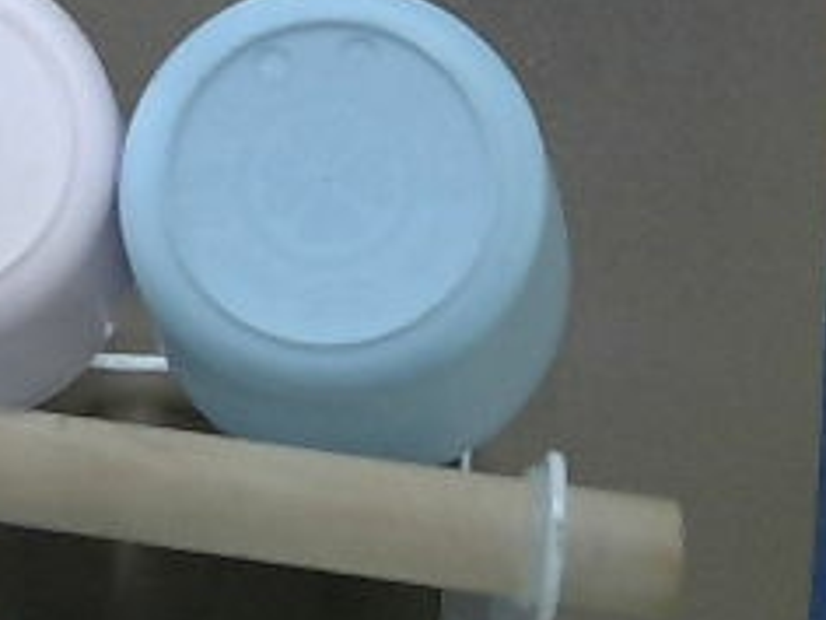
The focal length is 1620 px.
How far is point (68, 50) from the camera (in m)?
0.23
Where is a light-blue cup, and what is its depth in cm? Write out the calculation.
Pixel: (344, 222)
Opposite edges: (124, 222), (561, 222)
Apparent size = 561 − 124 = 437 px
Real size ≈ 5.9 cm
Depth = focal length × real size ÷ apparent size = 1620 × 5.9 ÷ 437 = 21.9 cm
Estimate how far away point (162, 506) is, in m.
0.19
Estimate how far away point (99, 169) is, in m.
0.23
